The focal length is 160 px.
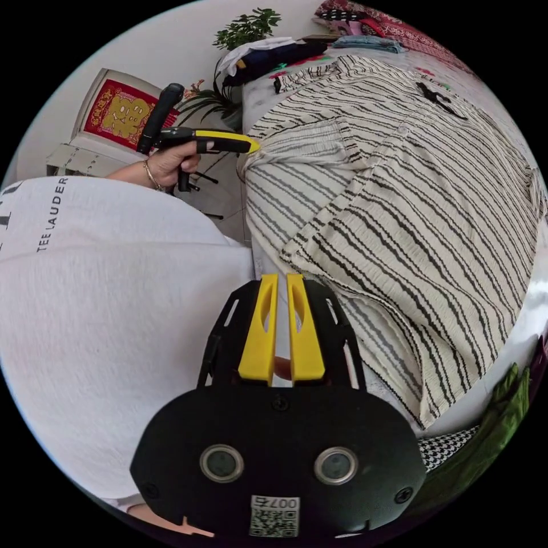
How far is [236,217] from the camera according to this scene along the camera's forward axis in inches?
69.91

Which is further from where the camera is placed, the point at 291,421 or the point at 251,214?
the point at 251,214

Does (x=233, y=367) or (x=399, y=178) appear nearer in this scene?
(x=233, y=367)

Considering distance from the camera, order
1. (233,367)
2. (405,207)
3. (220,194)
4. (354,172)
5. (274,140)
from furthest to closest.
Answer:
(220,194), (274,140), (354,172), (405,207), (233,367)

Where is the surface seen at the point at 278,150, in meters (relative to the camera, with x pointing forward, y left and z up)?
(0.286, -0.013, 0.276)

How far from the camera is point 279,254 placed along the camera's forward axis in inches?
10.35

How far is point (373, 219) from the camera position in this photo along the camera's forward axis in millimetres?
197

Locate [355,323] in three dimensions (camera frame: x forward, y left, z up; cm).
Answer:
(19.9, -11.4, -6.2)

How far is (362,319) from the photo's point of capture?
19.5cm

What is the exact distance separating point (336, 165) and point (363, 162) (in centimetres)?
4.8

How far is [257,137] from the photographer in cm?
32.4

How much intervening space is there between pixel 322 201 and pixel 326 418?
0.884 ft

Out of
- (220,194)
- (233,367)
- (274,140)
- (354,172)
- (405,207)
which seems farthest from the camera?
(220,194)

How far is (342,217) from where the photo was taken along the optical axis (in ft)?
0.718

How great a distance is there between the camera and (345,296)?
210 mm

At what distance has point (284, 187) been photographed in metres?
0.273

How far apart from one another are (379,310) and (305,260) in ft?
0.422

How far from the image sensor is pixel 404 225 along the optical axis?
173mm

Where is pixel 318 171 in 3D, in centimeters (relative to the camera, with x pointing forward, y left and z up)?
(24.6, -8.2, 19.2)

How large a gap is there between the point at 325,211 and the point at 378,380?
26.5cm

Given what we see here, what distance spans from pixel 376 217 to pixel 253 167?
11.22 inches
